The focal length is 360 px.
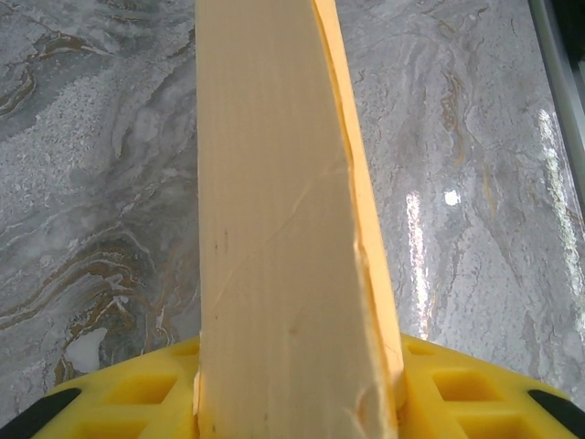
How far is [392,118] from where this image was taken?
24.5cm

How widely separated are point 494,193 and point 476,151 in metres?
0.032

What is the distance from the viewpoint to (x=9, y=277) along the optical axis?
18.5 cm

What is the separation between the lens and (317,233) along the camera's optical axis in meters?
0.065

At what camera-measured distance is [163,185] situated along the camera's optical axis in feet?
0.693

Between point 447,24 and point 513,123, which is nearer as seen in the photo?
point 513,123

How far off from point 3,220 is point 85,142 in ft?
0.202

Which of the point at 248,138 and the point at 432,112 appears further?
the point at 432,112

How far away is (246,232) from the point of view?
0.070 metres

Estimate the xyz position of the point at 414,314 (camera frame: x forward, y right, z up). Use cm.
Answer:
(20.1, 6.6, -5.3)

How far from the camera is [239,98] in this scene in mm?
80

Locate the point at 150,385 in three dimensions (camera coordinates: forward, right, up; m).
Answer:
(0.071, -0.029, -0.033)

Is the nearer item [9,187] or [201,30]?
[201,30]

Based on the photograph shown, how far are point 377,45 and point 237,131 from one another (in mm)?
233

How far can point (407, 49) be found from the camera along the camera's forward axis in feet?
0.883

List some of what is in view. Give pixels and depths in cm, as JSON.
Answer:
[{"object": "box", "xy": [274, 183], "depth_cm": 7.0}]

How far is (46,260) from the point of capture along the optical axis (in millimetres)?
190
